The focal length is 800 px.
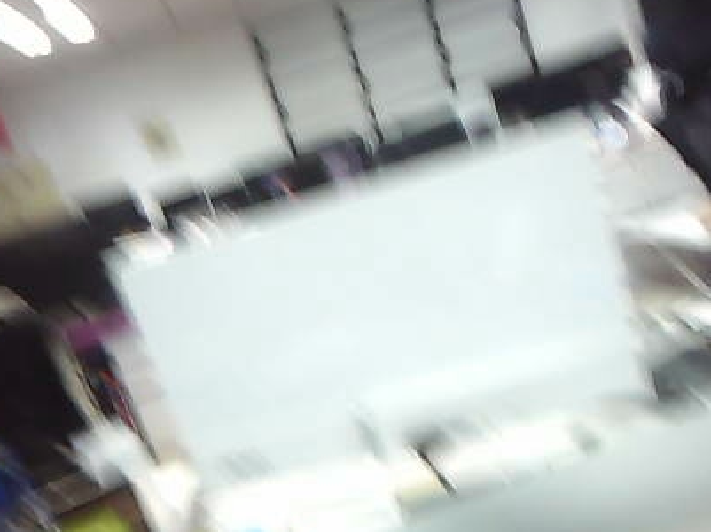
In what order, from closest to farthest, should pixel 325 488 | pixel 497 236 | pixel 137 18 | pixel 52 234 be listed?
pixel 497 236
pixel 325 488
pixel 52 234
pixel 137 18

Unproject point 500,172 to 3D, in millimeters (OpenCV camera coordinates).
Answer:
(152, -97, 845)

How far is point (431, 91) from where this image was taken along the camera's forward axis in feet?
19.504

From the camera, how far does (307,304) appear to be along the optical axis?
891 millimetres

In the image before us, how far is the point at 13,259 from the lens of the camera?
13.877 ft

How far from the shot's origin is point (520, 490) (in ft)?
2.456

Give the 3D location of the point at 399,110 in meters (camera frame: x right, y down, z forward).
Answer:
(0.325, -1.134, 5.976)

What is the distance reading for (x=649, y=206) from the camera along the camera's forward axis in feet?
12.227

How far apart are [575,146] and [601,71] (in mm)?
5259

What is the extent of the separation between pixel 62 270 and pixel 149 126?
2175mm

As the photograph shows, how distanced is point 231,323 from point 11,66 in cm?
580.0

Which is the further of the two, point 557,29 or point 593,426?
point 557,29

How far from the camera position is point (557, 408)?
0.885 m

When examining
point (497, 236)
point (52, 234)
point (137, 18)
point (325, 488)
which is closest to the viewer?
point (497, 236)

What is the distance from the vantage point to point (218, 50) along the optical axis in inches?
235.03

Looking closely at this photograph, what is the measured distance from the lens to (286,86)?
5.979 m

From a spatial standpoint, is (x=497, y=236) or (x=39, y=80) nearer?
(x=497, y=236)

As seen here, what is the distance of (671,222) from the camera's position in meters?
3.224

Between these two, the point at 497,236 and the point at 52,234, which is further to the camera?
the point at 52,234

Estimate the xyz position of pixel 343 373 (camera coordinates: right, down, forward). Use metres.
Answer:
(-0.014, 0.121, 0.902)

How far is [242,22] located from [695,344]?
5.323 meters

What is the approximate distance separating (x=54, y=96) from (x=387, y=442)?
5771 mm

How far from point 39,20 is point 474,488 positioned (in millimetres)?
5352
